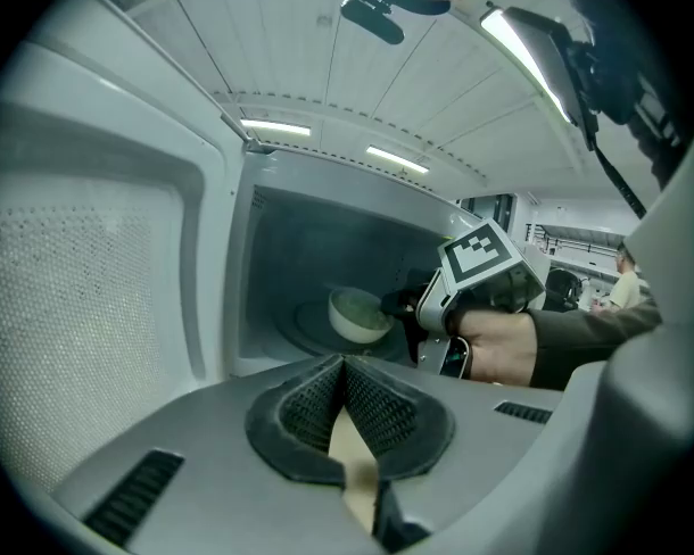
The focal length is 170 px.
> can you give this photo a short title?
reaching into an open microwave
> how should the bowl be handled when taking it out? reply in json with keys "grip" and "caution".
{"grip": "hold it firmly by the rim or sides and keep it level", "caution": "it may be hot, and tilting it could spill the contents"}
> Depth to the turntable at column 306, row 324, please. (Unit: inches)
~11.0 inches
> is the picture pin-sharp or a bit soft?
a bit soft
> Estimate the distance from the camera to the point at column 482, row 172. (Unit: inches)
~101.9 inches
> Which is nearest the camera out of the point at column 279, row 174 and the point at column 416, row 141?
the point at column 279, row 174
